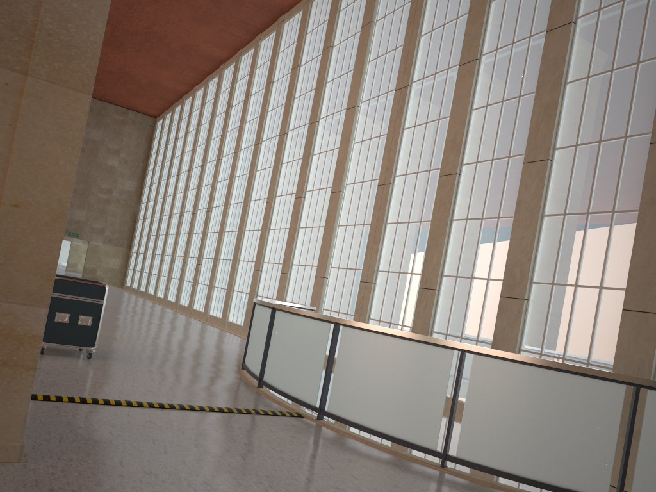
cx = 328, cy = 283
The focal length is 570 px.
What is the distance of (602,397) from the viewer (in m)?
7.18

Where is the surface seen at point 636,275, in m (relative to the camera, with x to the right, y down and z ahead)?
(6.28, -0.16, 11.53)

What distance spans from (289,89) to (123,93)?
94.8 ft

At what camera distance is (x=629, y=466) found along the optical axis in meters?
11.0

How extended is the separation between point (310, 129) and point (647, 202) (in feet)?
56.0

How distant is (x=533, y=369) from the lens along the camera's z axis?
749 cm

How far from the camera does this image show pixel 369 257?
20.0 meters

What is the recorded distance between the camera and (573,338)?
12673 mm

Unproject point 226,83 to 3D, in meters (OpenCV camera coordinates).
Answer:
(-7.03, -13.81, 39.24)

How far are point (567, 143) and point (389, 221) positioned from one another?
699 centimetres

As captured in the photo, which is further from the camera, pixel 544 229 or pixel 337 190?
pixel 337 190

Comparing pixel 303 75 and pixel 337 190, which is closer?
pixel 337 190

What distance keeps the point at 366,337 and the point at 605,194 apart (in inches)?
284

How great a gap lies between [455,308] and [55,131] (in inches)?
496

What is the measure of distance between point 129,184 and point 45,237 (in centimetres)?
5533

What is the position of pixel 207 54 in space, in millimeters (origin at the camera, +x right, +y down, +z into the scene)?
(-8347, -15787, 39185)

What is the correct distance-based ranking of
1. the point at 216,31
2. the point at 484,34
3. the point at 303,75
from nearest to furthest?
the point at 484,34, the point at 303,75, the point at 216,31

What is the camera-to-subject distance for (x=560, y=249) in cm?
1338

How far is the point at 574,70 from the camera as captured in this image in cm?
1396

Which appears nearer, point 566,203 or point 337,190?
point 566,203

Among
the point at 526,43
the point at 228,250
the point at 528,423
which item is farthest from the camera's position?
the point at 228,250

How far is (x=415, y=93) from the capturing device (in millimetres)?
19600

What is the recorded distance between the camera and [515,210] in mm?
14601
